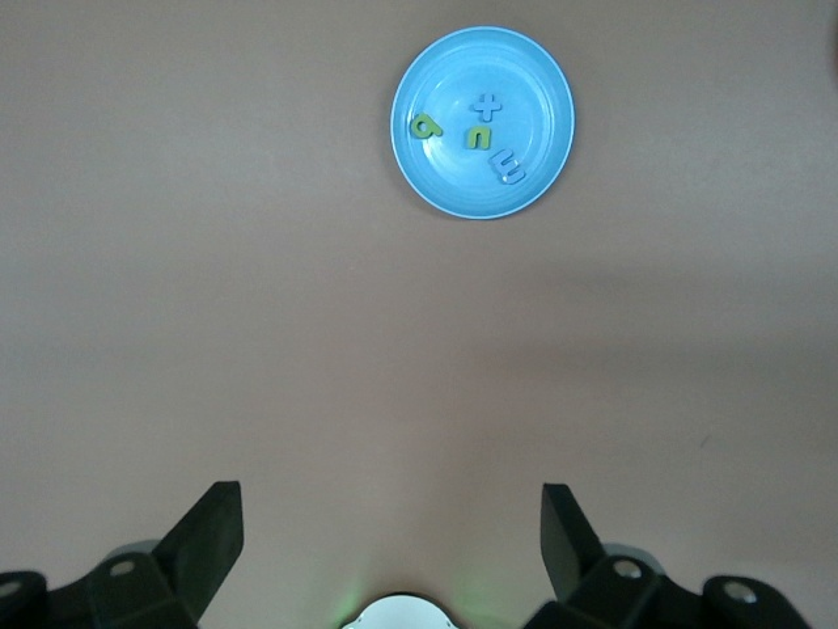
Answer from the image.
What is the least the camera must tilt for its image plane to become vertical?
78 degrees

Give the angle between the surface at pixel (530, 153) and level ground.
7 degrees

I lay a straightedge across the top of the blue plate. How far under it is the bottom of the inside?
2 cm

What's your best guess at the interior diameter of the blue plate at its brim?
19 cm

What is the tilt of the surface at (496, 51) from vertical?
67 degrees

